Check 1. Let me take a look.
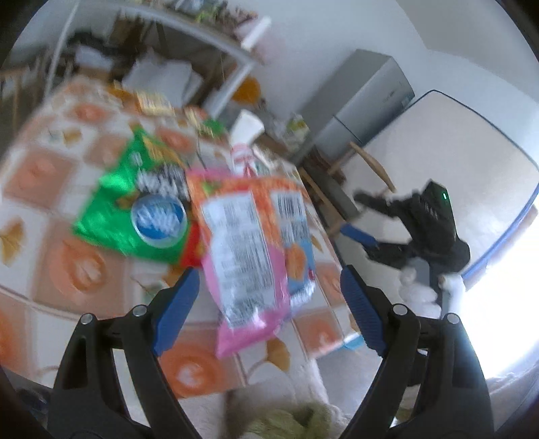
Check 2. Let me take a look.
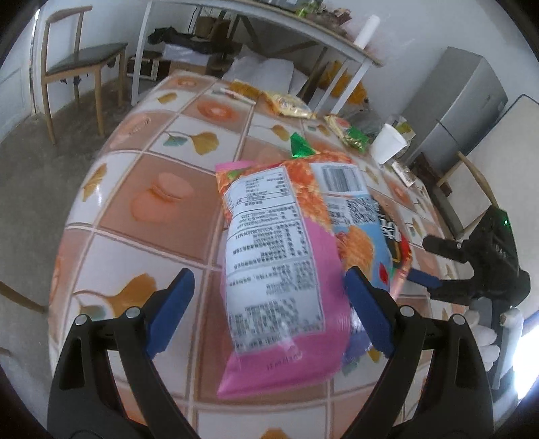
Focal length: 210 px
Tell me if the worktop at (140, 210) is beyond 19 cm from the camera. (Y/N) N
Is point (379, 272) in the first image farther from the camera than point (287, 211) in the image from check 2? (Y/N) Y
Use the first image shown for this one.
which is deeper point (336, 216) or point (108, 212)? point (336, 216)
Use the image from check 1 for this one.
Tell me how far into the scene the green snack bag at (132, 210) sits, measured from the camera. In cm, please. 18.2
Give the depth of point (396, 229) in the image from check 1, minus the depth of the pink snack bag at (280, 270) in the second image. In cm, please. 123.1
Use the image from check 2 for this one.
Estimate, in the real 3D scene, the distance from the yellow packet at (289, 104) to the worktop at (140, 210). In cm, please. 34.1
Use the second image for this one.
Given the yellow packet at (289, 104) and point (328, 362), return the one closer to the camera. point (328, 362)
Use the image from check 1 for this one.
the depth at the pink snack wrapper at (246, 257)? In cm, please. 19.0
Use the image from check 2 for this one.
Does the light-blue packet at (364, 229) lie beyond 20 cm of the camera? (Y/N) N
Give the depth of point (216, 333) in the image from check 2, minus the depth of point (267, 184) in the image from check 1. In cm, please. -11.5
